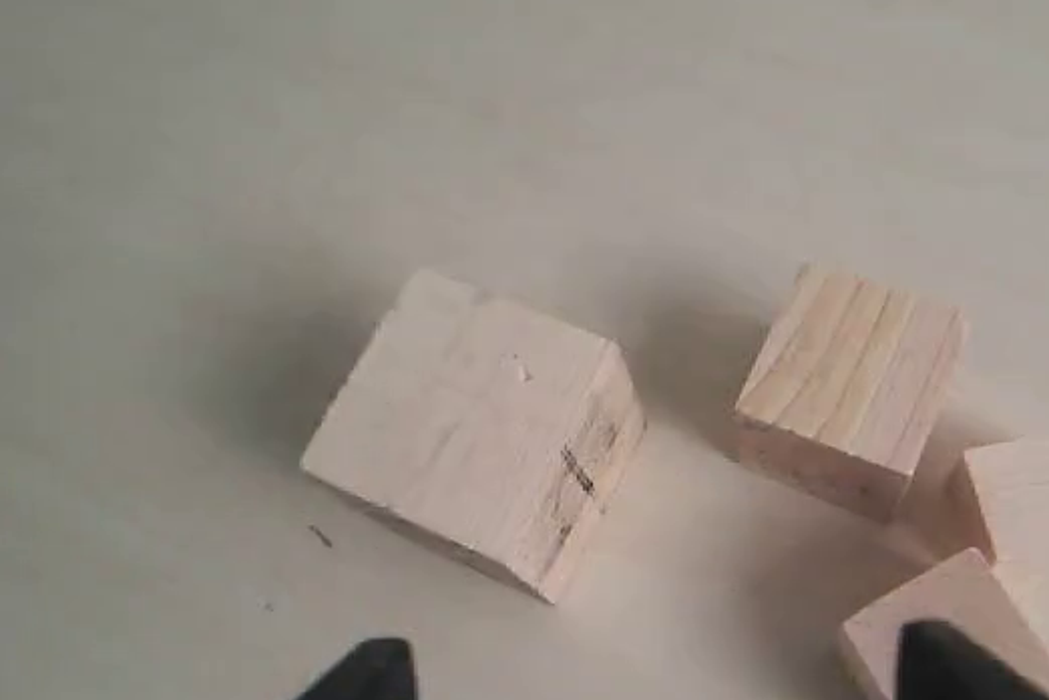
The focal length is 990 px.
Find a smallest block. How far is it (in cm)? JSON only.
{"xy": [1033, 505], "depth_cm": 32.2}
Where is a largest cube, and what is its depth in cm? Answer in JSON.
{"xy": [485, 421], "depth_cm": 31.8}
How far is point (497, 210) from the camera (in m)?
0.453
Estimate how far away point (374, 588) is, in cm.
38.9
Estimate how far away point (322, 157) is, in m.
0.480
